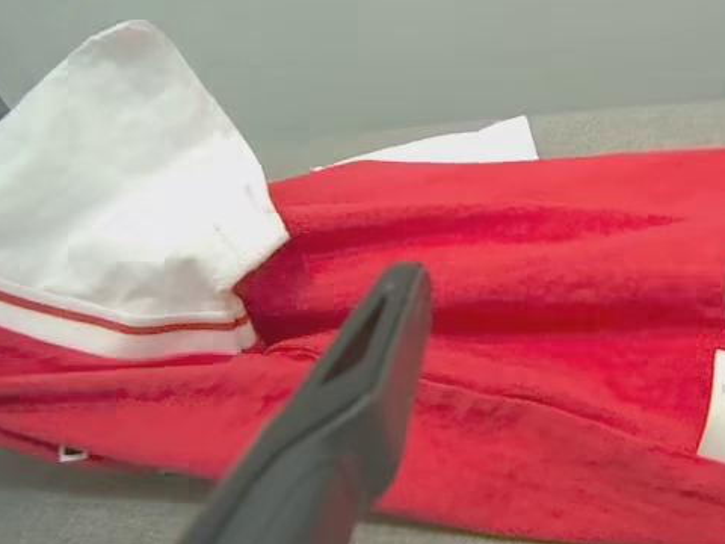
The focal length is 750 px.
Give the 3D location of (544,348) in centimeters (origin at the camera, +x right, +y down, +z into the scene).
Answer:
(6.2, 2.7, 25.3)

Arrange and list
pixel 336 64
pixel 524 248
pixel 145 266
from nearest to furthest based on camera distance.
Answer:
pixel 524 248 < pixel 145 266 < pixel 336 64

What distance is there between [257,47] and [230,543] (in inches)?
34.22

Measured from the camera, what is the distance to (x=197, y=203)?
304 mm

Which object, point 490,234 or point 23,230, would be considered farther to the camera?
point 23,230

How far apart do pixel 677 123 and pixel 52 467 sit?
34.2 centimetres

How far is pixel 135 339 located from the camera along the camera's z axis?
302 millimetres

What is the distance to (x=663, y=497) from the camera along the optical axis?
0.204 metres

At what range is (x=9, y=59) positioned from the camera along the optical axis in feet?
3.506

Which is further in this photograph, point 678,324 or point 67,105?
point 67,105

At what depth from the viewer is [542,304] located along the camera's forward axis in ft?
0.814

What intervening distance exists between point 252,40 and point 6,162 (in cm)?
60.1

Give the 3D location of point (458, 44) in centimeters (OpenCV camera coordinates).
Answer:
(9.8, -23.7, 77.1)

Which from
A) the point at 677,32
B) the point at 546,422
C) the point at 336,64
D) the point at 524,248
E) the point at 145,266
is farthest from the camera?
the point at 336,64

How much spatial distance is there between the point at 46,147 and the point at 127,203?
39mm

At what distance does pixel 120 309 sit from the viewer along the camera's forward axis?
0.304m

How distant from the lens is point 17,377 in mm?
310

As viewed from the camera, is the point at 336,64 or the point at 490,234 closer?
the point at 490,234

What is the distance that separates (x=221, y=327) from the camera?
0.993 ft

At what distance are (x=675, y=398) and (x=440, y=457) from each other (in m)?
0.077

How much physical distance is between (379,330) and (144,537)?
230 mm

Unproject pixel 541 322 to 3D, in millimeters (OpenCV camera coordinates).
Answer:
(61, 18, 252)

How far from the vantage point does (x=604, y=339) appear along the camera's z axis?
244mm
